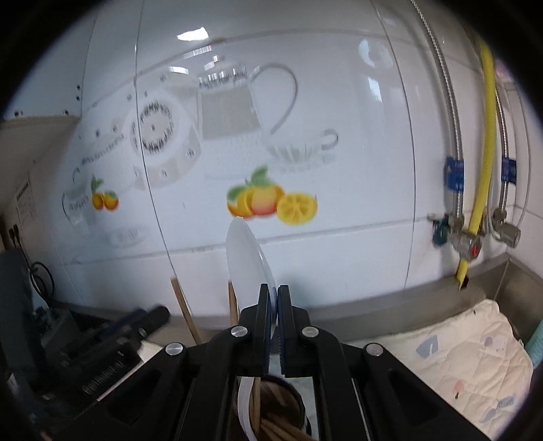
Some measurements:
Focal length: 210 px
The vector from the surface at (167, 165) to the holder @ (299, 407) has a length of 30.3 cm.
In this image, the depth of the holder @ (299, 407) is roughly 15.3 cm.
Checking the white spoon @ (245, 261) against the surface at (414, 328), the farther from the camera turns out to be the surface at (414, 328).
The depth at the surface at (139, 191) is 22.7 cm.
Measured from the camera, the surface at (167, 165) is 21.6 cm away.
The white spoon @ (245, 261) lies at a distance from the surface at (203, 348) of about 9.4 cm.
From the viewpoint of this photo, the surface at (203, 348) is 7.2 cm away.
